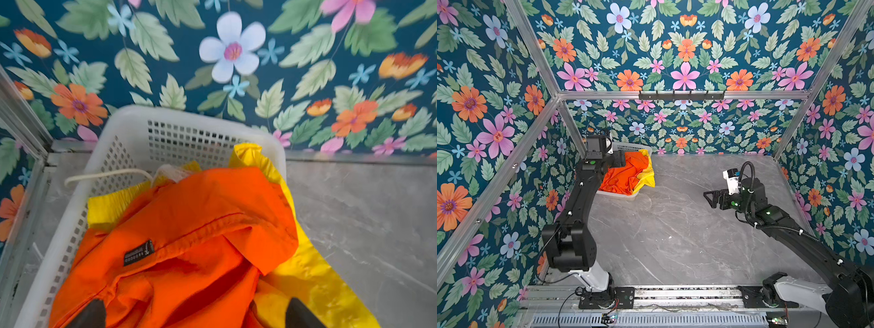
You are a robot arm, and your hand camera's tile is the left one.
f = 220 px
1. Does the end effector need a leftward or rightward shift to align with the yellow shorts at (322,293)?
right
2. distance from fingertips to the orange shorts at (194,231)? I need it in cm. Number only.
11.1
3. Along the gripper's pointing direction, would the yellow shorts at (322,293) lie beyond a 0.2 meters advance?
no
